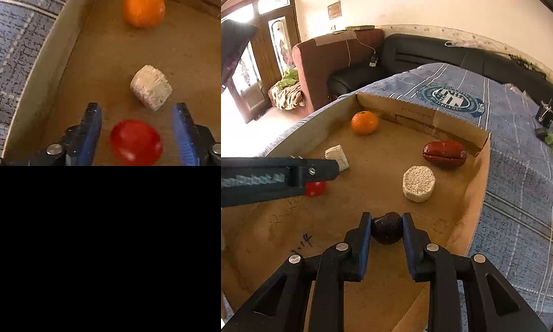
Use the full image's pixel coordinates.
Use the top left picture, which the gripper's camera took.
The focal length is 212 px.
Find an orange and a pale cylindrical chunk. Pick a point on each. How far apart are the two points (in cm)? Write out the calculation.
Orange: at (144, 6), depth: about 15.9 cm
Pale cylindrical chunk: at (150, 86), depth: about 12.7 cm
Gap in the image plane: about 5.6 cm
Depth gap = 15.9 - 12.7 = 3.2 cm
Distance = sqrt(gap in the image plane^2 + depth gap^2) = sqrt(5.6^2 + 3.2^2) = 6.4 cm
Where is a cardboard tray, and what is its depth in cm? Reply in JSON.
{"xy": [43, 58], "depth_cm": 11.0}
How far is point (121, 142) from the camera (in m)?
0.106
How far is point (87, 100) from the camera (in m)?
0.137
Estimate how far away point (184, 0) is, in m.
0.203
